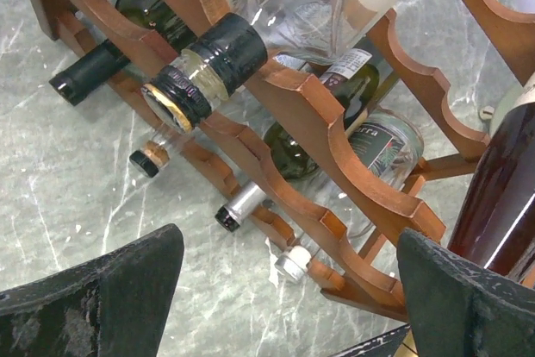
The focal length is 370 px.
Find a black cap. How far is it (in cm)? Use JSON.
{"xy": [141, 160], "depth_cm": 33.8}
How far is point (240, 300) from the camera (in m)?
0.425
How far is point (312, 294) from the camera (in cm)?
46.6
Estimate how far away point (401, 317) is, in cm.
34.8
